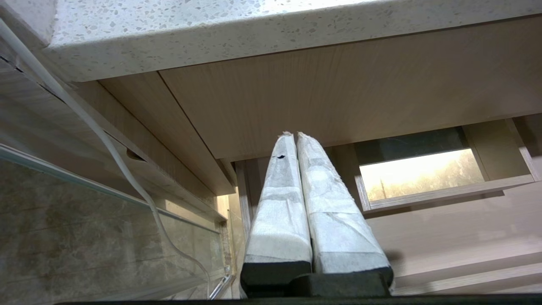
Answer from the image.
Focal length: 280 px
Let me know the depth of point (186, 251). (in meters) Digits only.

0.517

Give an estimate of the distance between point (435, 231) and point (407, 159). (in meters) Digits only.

0.194

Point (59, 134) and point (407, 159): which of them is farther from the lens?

point (407, 159)

